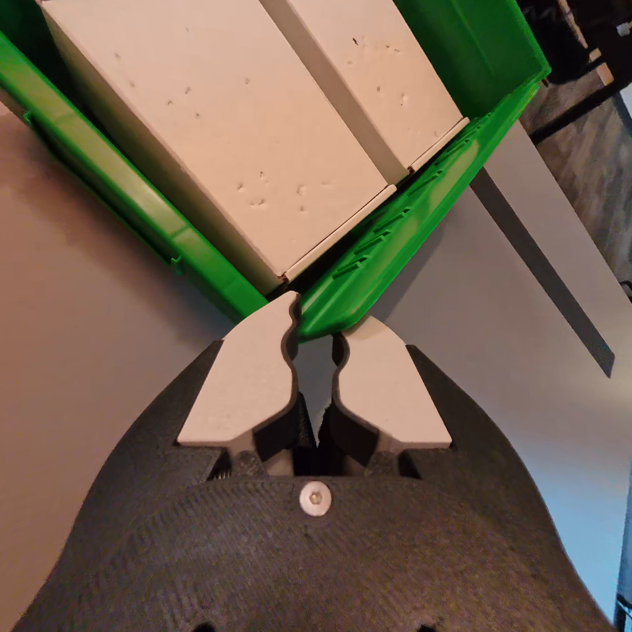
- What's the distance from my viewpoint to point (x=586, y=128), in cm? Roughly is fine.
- 246 cm
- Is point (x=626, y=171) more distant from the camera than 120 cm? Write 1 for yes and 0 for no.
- 1
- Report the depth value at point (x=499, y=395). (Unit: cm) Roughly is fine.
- 28 cm
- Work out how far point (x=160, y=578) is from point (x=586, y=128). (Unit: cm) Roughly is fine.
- 393 cm
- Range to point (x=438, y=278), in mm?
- 268 mm
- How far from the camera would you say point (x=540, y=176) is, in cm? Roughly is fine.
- 39 cm
